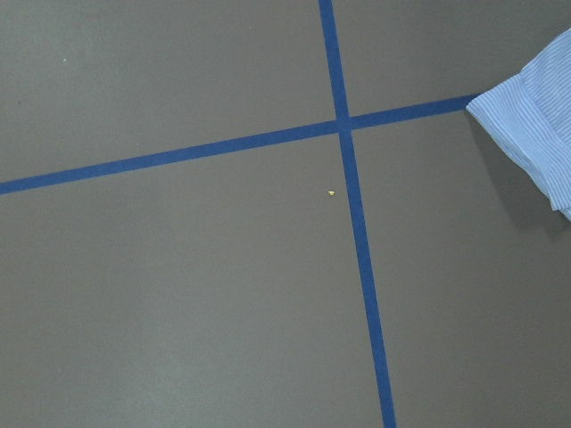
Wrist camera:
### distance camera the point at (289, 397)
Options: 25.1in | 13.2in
13.2in

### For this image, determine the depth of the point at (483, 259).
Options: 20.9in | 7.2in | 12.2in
12.2in

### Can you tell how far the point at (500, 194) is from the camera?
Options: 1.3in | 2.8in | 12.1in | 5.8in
12.1in

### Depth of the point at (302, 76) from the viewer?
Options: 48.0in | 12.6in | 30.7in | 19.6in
12.6in

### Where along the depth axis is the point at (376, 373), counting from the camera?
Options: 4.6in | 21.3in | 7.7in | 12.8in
12.8in

